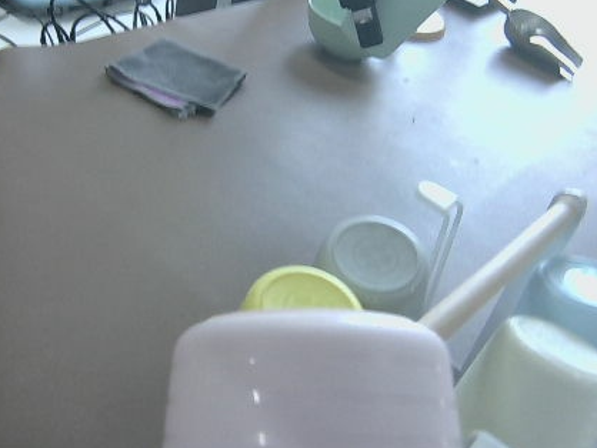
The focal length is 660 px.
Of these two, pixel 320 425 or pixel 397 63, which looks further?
pixel 397 63

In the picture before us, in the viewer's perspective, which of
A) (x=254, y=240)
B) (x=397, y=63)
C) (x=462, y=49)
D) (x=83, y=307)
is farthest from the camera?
(x=462, y=49)

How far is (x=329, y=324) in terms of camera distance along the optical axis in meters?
0.137

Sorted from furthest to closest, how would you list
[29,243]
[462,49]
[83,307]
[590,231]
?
[462,49] > [590,231] > [29,243] > [83,307]

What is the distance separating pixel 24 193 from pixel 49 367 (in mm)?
187

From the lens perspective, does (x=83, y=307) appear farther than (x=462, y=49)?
No

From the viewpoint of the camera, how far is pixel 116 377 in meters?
0.438

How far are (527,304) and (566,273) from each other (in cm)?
2.7

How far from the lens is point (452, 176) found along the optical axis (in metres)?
0.749

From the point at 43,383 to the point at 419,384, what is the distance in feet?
1.154

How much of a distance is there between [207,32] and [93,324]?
0.545m

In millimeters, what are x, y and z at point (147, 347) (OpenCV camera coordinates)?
(-105, 86, 463)

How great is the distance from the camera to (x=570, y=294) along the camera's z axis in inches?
14.19

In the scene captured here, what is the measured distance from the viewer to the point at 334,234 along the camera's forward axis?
0.355m

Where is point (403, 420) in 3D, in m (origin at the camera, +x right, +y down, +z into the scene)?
(0.020, 0.037, 0.128)

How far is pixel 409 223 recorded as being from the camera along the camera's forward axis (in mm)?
657

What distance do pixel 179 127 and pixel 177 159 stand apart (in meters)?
0.061

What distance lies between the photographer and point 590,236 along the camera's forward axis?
0.718m

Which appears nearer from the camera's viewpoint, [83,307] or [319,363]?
[319,363]

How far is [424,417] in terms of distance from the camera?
12.9 cm

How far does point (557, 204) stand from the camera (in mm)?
399

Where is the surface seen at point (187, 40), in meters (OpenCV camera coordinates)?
(-0.146, -0.242, 0.861)

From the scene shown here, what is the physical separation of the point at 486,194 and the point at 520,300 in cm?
36.9
